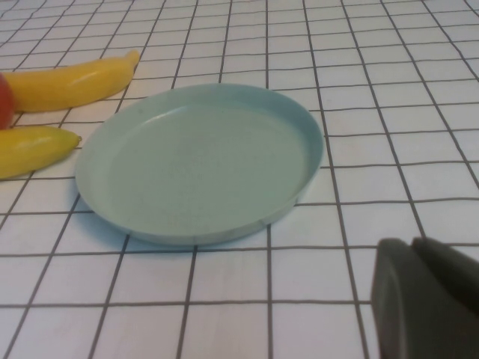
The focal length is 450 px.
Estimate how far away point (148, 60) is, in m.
0.53
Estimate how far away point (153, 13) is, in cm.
64.8
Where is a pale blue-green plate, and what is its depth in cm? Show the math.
Location: (203, 164)
Edge pixels: (76, 180), (323, 149)
Span in pixels = √((323 - 76)² + (180 - 149)²) = 249 px
Real span ≈ 18.8 cm
Depth = focal length × real span / span in pixels = 450 × 18.8 / 249 = 34.0 cm
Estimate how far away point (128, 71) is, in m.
0.48
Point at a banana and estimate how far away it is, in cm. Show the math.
Location: (75, 85)
Edge pixels: (71, 66), (78, 106)
Span in pixels = √((78 - 71)² + (106 - 66)²) = 41 px
Real span ≈ 3.9 cm
Depth = focal length × real span / span in pixels = 450 × 3.9 / 41 = 42.8 cm
